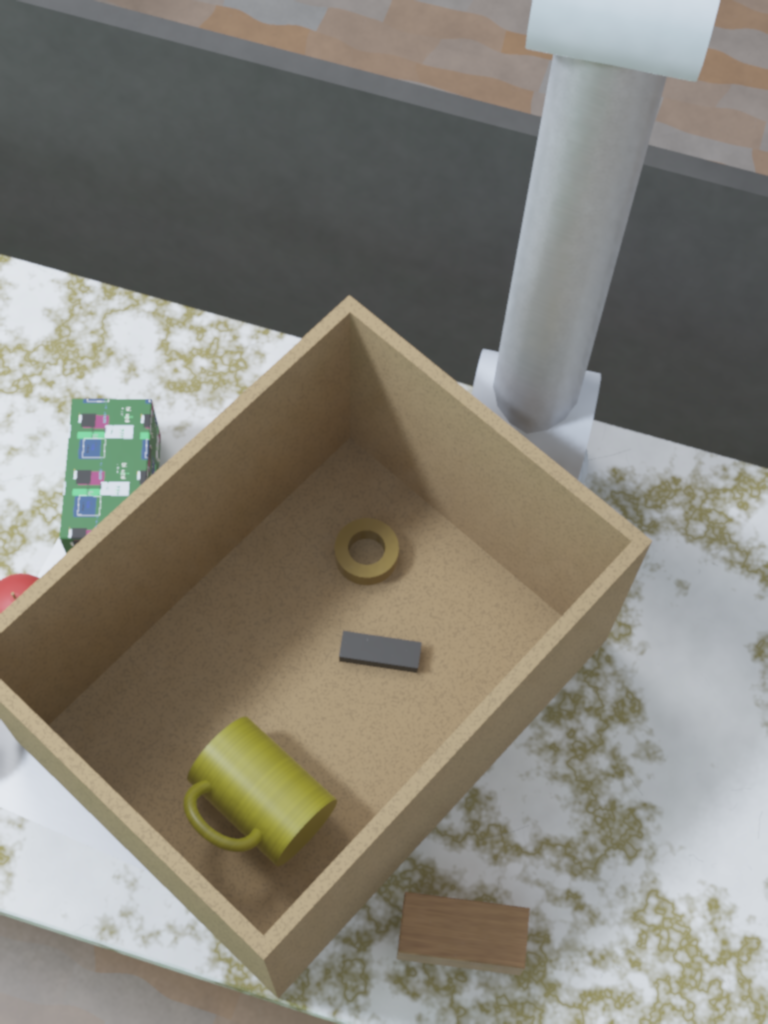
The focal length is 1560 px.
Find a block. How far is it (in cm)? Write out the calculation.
Location: (380, 651)
Edge pixels: (340, 646), (419, 657)
Size in the image = sqrt((419 - 340)**2 + (657 - 646)**2) = 80 px
Real size ~ 6.7 cm
Depth = focal length * real size / size in the image = 1560 * 6.7 / 80 = 130.7 cm
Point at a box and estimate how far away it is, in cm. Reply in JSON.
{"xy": [105, 460], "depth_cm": 130.7}
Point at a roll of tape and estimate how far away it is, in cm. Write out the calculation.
Location: (372, 533)
Edge pixels: (367, 518), (367, 584)
Size in the image = 584 - 518 = 66 px
Real size ~ 5.8 cm
Depth = focal length * real size / size in the image = 1560 * 5.8 / 66 = 137.1 cm
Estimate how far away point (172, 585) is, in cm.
129.4
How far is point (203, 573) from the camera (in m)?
1.334
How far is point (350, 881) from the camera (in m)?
1.079
